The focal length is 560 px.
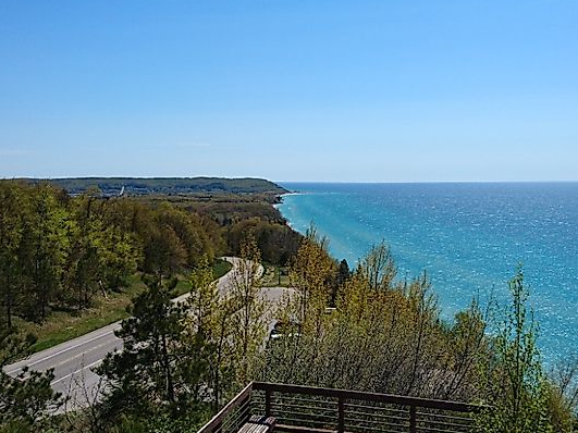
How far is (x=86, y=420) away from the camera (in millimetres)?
13751

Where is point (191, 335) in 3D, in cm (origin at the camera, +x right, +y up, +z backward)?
(-226, -278, -1313)

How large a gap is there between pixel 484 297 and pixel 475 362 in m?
32.7

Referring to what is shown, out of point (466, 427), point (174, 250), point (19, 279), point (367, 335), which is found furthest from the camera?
point (174, 250)

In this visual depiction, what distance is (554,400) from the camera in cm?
1317

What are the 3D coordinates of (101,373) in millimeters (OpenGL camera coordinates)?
(-3973, -3357, -12140)

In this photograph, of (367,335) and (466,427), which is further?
(367,335)

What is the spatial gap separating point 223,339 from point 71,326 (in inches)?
705

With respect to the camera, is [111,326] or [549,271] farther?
[549,271]

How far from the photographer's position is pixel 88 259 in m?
35.4

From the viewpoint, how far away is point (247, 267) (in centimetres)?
1866

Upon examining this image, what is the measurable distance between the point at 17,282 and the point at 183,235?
68.1 feet

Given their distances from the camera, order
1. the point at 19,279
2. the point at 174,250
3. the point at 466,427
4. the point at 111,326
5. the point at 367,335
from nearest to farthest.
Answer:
the point at 466,427
the point at 367,335
the point at 19,279
the point at 111,326
the point at 174,250

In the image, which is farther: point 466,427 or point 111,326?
point 111,326

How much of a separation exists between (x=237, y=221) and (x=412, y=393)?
2247 inches

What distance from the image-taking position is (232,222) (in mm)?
69211

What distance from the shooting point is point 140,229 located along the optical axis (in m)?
45.0

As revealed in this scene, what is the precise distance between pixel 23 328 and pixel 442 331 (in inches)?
842

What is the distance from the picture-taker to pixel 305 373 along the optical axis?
38.5 feet

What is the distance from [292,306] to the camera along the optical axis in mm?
17264

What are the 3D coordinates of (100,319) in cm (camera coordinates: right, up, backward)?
(-1113, -612, -3385)

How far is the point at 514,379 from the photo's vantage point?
5512mm

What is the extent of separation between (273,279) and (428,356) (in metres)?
36.8
